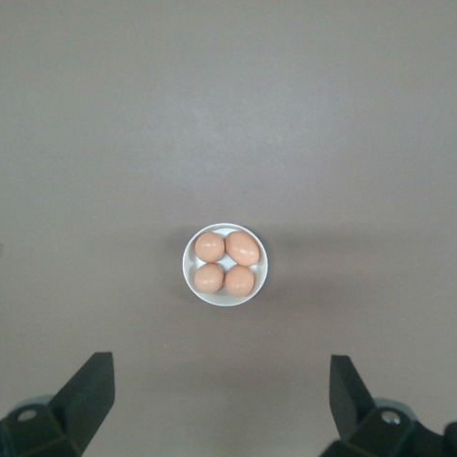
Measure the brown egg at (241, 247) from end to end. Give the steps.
True span ≈ 5.6 cm
Endpoints: (228, 234), (256, 262)
Span in the image = √((256 - 228)² + (262 - 234)²) = 40 px
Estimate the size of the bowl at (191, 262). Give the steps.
True span ≈ 12.0 cm
Endpoints: (183, 264), (267, 264)
Span in the image = 267 - 183 = 84 px
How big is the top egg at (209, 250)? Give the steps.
True span ≈ 4.1 cm
Endpoints: (209, 232), (209, 262)
Span in the image = 262 - 232 = 30 px
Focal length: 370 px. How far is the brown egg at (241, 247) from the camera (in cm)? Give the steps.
Distance = focal length · true span / span in the image = 370 · 5.6 / 40 = 51.8 cm
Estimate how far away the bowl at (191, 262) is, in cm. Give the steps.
Distance = focal length · true span / span in the image = 370 · 12.0 / 84 = 52.9 cm
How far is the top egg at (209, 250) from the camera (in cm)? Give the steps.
Distance = focal length · true span / span in the image = 370 · 4.1 / 30 = 50.6 cm
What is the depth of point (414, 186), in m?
0.547
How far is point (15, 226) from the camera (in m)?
0.556
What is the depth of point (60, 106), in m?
0.531
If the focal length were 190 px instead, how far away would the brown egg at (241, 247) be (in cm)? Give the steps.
Distance = focal length · true span / span in the image = 190 · 5.6 / 40 = 26.6 cm
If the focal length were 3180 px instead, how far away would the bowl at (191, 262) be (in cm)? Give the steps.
Distance = focal length · true span / span in the image = 3180 · 12.0 / 84 = 454.3 cm
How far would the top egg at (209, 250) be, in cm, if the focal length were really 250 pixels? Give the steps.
Distance = focal length · true span / span in the image = 250 · 4.1 / 30 = 34.2 cm
